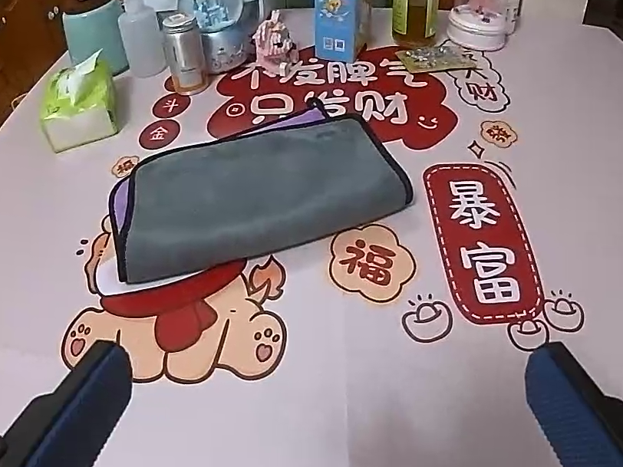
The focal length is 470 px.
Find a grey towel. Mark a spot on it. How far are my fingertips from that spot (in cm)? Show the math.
Where the fingertips would meet: pixel (322, 335), depth ≈ 13.1 cm
Grey towel: pixel (250, 199), depth ≈ 48.8 cm
Forward = object depth − fingertip depth = 48.8 − 13.1 = 35.7 cm
Right of the fingertips ≈ -7.6 cm
Down from the fingertips ≈ -4.8 cm
Straight-line distance = √(forward² + right² + down²) = √(35.7² + (-7.6)² + (-4.8)²) = 36.8 cm
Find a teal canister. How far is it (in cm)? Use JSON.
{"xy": [94, 31], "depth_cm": 64.4}
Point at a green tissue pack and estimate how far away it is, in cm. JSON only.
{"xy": [79, 103], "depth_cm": 55.8}
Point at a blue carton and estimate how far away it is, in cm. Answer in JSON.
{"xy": [340, 11], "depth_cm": 65.0}
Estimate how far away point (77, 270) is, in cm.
44.3
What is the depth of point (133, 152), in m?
0.571
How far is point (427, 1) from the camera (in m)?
0.678
